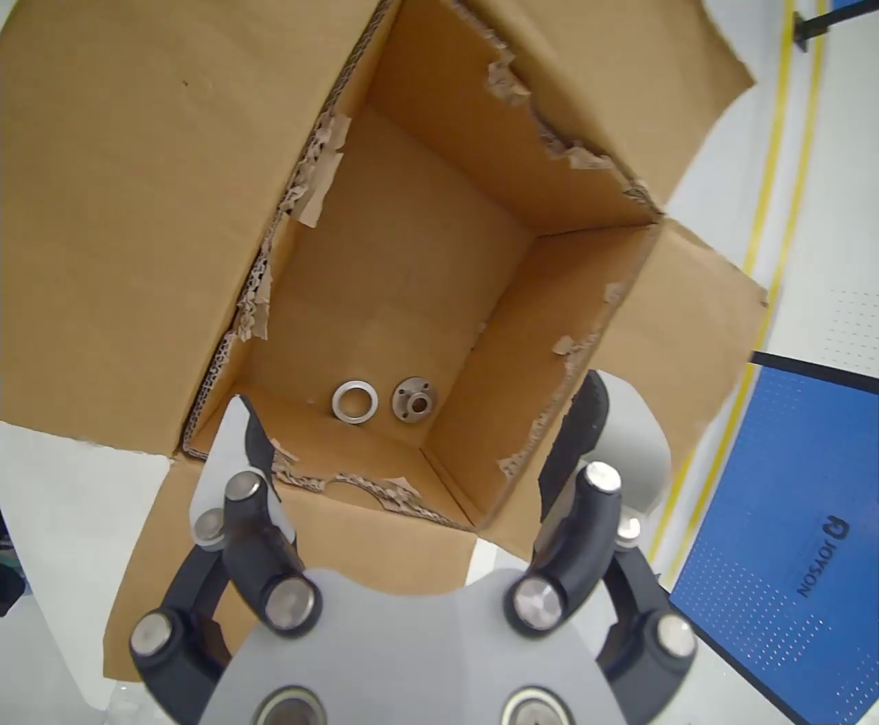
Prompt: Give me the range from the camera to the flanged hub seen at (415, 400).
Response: 38.2 cm

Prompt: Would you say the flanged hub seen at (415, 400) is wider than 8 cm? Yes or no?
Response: No

